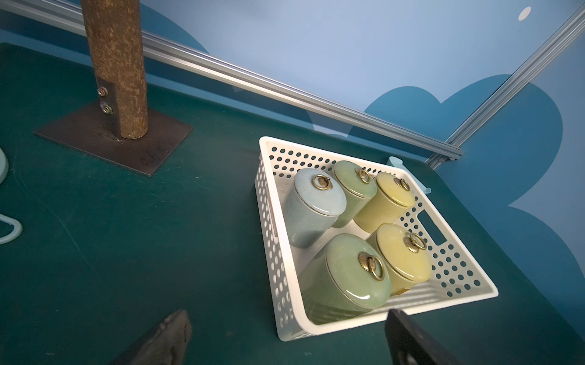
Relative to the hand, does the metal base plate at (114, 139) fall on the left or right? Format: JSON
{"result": "left"}
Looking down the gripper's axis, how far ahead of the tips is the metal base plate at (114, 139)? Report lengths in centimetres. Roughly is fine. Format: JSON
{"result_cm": 23}
